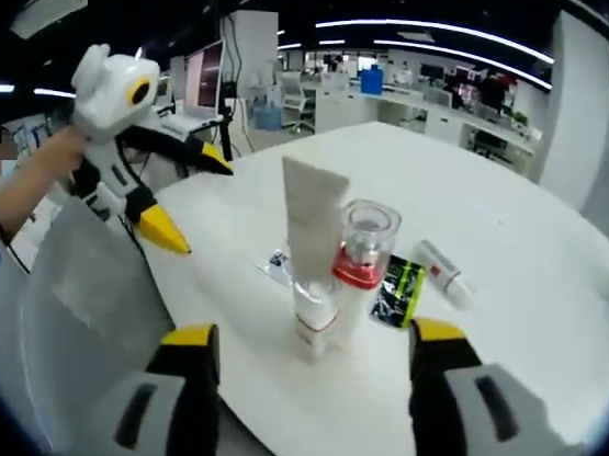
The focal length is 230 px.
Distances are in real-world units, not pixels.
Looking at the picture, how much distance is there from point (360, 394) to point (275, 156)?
0.636 m

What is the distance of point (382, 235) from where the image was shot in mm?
134

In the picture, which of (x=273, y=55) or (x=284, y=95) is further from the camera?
(x=273, y=55)

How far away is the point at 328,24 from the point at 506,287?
623.0cm

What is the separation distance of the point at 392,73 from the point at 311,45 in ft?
6.938

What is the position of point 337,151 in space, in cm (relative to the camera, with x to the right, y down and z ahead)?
(10.2, -24.0, 69.3)

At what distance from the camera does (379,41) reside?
4.011 m

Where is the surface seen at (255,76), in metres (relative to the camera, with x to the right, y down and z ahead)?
(-0.997, -2.942, 3.713)

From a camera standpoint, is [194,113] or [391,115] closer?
[194,113]

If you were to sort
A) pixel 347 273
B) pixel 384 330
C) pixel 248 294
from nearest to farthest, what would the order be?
pixel 347 273
pixel 384 330
pixel 248 294

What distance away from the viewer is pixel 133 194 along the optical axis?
0.148m

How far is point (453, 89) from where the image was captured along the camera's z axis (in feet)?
8.024

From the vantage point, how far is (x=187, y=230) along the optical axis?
39.7 centimetres

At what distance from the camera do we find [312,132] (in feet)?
11.034

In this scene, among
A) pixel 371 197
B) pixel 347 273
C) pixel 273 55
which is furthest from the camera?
pixel 273 55

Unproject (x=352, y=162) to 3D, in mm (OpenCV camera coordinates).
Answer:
(135, -184, 622)

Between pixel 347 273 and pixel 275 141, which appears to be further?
pixel 275 141

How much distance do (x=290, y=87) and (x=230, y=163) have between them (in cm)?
317.0

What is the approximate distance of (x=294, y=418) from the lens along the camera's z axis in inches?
6.61

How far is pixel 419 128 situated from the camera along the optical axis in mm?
3461

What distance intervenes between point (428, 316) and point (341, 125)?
2875 mm

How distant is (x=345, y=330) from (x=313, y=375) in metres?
0.065

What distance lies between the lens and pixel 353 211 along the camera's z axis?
152 millimetres
